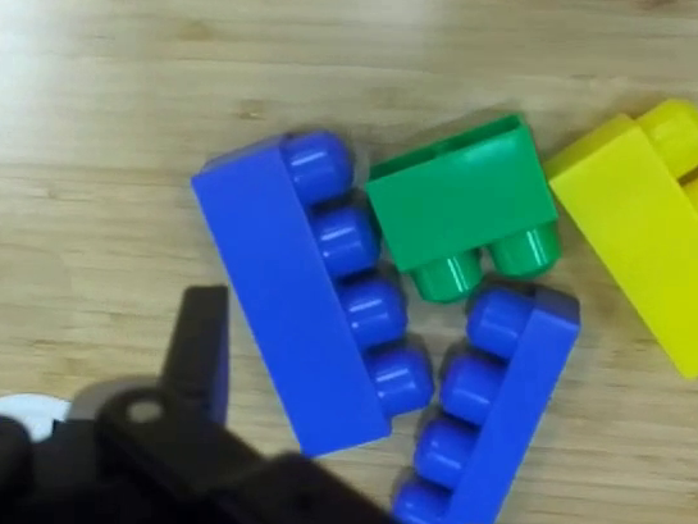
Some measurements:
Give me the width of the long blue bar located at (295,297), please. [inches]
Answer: 2.2 inches
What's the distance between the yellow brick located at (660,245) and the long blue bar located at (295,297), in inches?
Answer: 5.3 inches
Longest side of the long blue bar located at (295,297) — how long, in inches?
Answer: 4.9 inches
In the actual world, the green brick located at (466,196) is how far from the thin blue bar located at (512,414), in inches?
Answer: 3.4 inches
